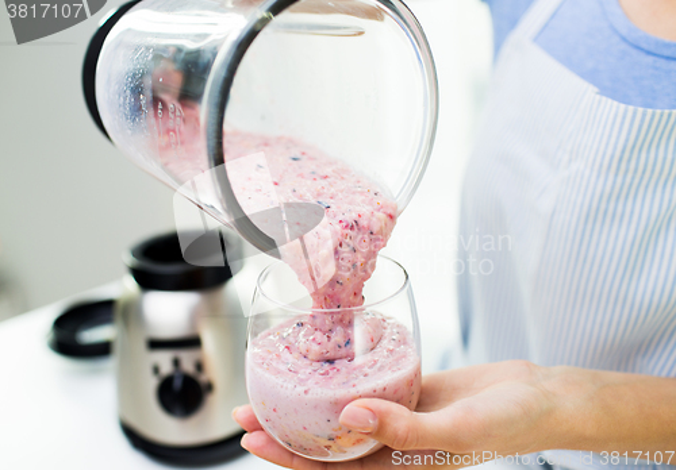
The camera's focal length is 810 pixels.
how about the blender control knob, is it farther than 100 cm from the camera
Reply YES or NO.
Answer:
NO
So how far is the clear glass tumbler seen at (330, 358) from the blender control knob seen at (180, 395), in cm? Round it. Leave out the unit.
Answer:
21
Which would the camera see as farther away: the spot at pixel (630, 218) or the clear glass tumbler?
Answer:
spot at pixel (630, 218)
Please report the distance between the lens and the spot at pixel (399, 100). [cm] Round it. Leave out the unit.
Answer:
53
camera to the spot at pixel (134, 270) distance pls
[cm] Round it. Leave out the unit.
Answer:
62
The spot at pixel (659, 339) is less than 30 cm from camera, true? Reply YES or NO.
Answer:
NO
